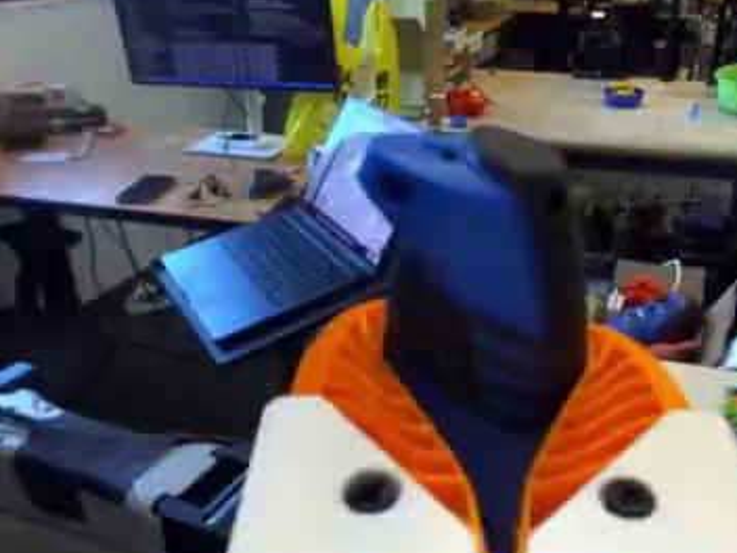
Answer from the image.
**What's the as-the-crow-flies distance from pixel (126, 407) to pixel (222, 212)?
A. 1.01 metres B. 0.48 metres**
A.

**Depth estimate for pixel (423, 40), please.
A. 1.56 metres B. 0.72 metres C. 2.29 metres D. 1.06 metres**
C.

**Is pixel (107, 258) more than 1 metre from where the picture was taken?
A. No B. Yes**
B.

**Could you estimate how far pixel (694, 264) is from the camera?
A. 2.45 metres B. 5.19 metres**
A.

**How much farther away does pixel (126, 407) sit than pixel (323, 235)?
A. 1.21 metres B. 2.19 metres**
A.

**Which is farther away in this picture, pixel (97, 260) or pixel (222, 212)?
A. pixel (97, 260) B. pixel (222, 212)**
A.

